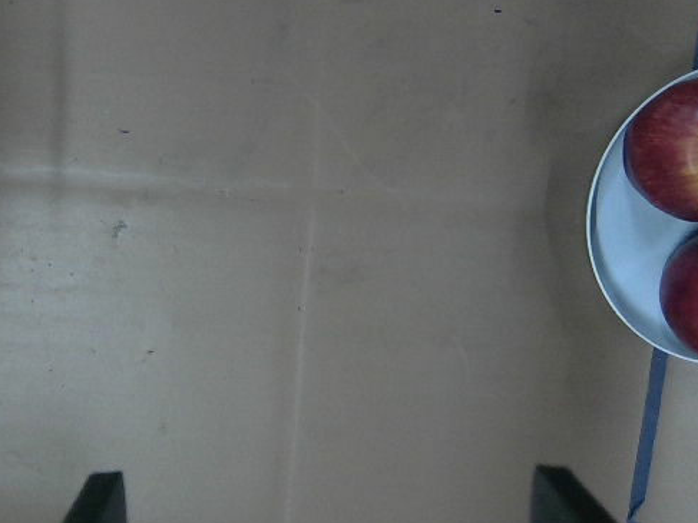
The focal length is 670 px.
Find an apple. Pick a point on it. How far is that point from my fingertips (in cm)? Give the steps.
Where the fingertips would meet: at (324, 486), depth ≈ 16.0 cm
Apple: at (678, 138), depth ≈ 34.5 cm
Ahead = object depth − fingertip depth = 34.5 − 16.0 = 18.5 cm
Right of the fingertips ≈ 19.8 cm
Down from the fingertips ≈ -11.5 cm
Straight-line distance = √(ahead² + right² + down²) = √(18.5² + 19.8² + (-11.5)²) = 29.4 cm
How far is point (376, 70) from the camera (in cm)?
40.8
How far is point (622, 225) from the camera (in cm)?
41.1
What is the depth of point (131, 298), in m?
0.43
